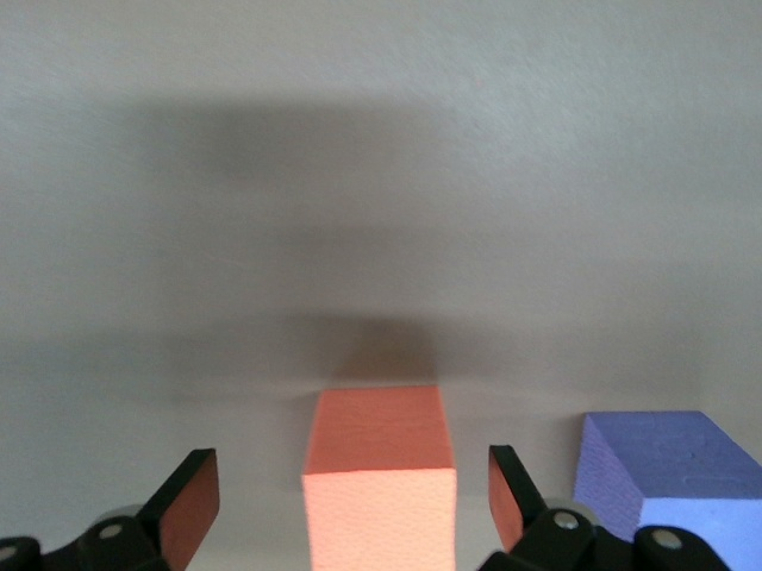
### What forward advance puts the fingertips level with the purple cube located at <667, 470>? Reply in plain English.
About 3.4 cm, forward only.

### In the wrist-mounted camera's frame, is an up or a down shift needed to point at the purple cube located at <667, 470>? Reply in plain English.
Shift down, then it points at the purple cube located at <667, 470>.

### Where is the purple cube located at <667, 470> left-right relative to the gripper fingers, and how far? Reply in plain English.
It's 13.6 cm right.

